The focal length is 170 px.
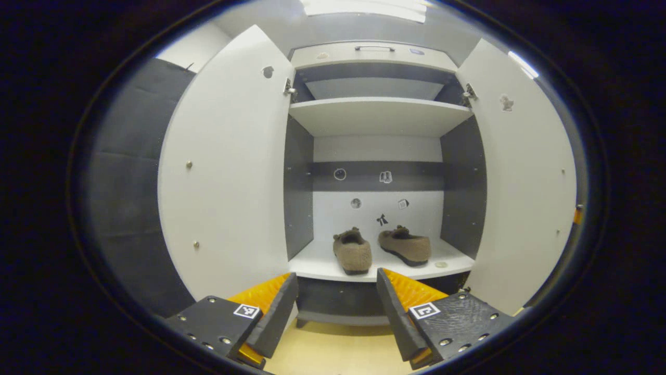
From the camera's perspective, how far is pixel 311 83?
0.45 metres

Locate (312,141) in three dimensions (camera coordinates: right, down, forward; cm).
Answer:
(-7.8, -21.0, 61.4)

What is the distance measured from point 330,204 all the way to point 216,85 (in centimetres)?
53.9

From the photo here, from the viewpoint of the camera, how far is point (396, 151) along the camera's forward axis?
1.824 ft

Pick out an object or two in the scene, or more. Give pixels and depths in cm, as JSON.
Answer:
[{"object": "shoe cabinet", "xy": [377, 117], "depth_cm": 42.7}]

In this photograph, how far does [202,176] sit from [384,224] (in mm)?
557

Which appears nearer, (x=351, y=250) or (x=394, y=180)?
(x=351, y=250)

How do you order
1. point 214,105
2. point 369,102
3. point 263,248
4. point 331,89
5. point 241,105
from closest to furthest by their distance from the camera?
point 214,105 → point 241,105 → point 263,248 → point 369,102 → point 331,89

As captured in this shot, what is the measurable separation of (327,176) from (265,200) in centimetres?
34.8

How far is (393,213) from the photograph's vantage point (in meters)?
0.56

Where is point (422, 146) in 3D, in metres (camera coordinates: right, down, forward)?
(0.329, -0.182, 0.535)

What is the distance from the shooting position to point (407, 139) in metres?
0.55

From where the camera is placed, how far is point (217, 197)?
17.4cm

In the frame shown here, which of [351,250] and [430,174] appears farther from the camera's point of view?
[430,174]

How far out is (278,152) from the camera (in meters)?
0.33

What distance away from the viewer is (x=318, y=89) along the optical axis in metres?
0.49

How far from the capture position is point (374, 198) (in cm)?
57.3

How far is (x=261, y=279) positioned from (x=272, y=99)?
399 mm
